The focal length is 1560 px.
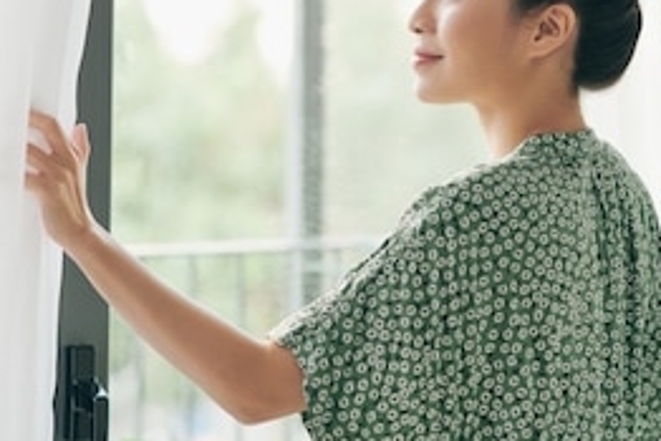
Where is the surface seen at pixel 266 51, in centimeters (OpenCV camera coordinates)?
(-9, -24, 220)

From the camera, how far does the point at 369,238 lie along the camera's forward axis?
236cm

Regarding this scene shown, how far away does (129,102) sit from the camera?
2023 mm

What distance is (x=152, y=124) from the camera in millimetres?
2058

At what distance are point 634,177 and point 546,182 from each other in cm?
20

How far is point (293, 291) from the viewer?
230 cm

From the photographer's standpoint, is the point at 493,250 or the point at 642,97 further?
the point at 642,97

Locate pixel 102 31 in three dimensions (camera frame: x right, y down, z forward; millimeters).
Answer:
(-257, -213, 1751)

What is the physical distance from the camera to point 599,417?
167 centimetres

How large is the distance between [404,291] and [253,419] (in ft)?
0.64

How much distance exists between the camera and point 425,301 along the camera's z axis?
62.2 inches

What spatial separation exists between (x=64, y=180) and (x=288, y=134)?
74 centimetres

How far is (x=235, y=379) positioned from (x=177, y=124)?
0.63m

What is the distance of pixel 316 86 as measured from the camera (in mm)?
2295

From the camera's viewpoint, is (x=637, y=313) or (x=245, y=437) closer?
(x=637, y=313)

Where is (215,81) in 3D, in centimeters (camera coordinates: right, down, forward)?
(-16, -19, 212)

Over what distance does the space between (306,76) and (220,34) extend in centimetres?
20

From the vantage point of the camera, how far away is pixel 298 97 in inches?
89.6

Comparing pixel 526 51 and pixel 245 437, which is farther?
pixel 245 437

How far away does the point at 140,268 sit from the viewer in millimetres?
1560

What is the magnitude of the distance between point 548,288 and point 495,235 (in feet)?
0.26
